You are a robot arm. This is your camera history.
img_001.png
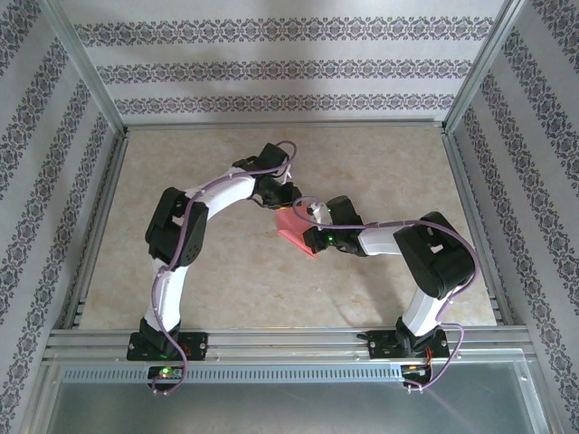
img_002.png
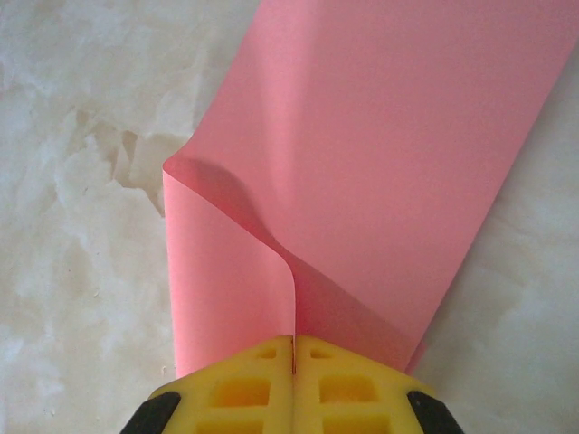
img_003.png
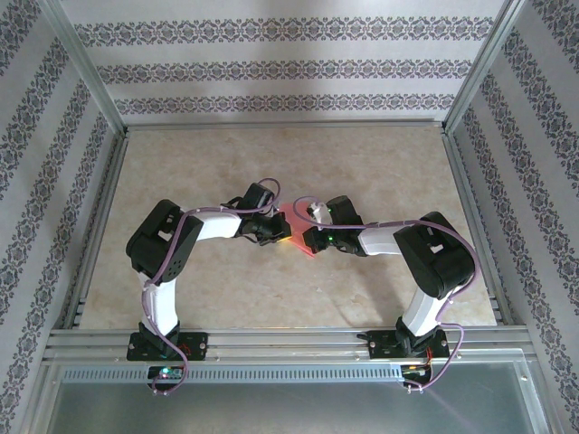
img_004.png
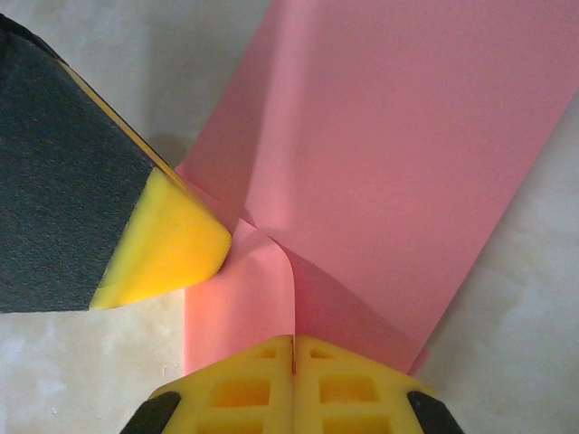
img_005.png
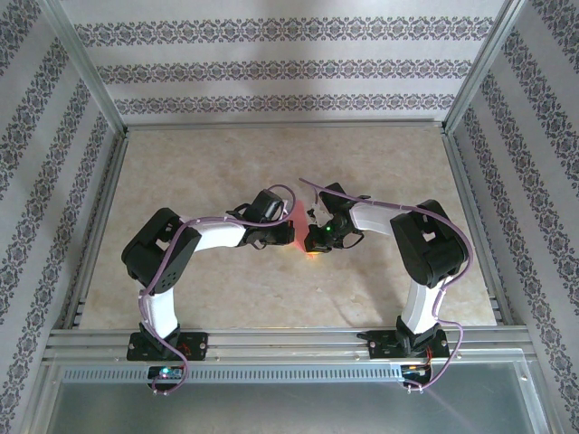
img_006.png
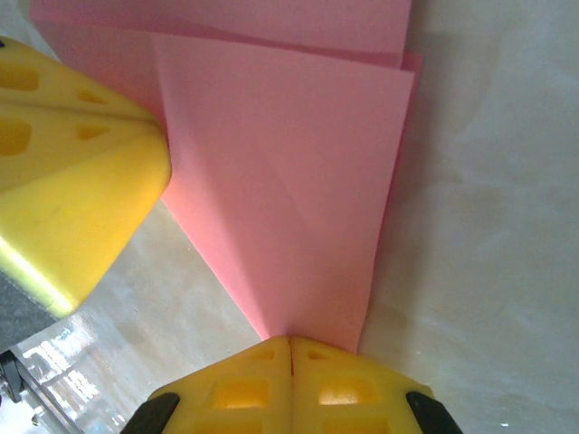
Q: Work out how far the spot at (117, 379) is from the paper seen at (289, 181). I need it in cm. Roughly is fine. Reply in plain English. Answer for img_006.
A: Close to 17 cm.
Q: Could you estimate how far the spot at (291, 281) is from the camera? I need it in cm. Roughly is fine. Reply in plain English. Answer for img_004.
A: I'd estimate 10 cm.
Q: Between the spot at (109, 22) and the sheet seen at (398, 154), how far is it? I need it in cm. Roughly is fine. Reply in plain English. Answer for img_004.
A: The distance is about 16 cm.
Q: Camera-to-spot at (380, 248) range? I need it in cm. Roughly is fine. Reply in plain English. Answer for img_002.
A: Maybe 9 cm.
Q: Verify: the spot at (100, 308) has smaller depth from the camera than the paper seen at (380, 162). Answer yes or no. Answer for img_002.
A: No.
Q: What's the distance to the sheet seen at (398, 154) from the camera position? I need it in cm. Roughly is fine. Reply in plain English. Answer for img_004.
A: The camera is 10 cm from the sheet seen at (398, 154).
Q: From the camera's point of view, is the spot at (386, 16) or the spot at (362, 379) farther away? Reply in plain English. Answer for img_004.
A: That would be the spot at (386, 16).
